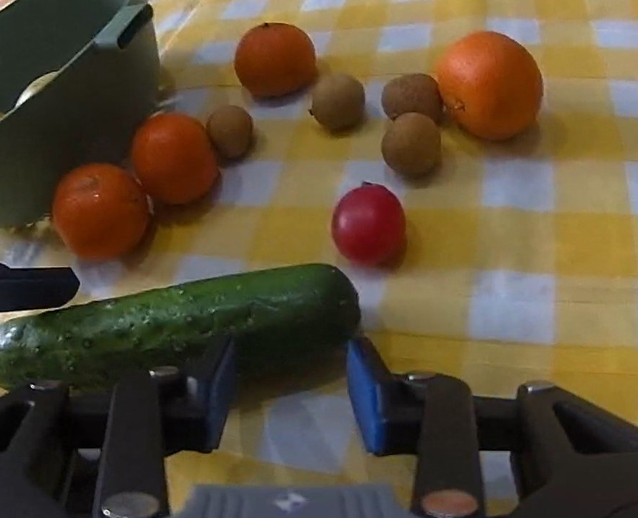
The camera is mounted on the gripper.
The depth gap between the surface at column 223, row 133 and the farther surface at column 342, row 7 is 7.2 cm.
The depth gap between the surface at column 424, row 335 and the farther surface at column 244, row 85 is 9.7 cm.
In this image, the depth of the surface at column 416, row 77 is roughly 23.6 cm.
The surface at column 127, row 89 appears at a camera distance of 25.8 cm.
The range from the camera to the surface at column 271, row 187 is 25.3 cm.
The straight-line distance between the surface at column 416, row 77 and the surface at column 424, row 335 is 11.9 cm.
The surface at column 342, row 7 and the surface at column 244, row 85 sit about 10.2 cm from each other.
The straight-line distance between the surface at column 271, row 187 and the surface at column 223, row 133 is 3.8 cm.
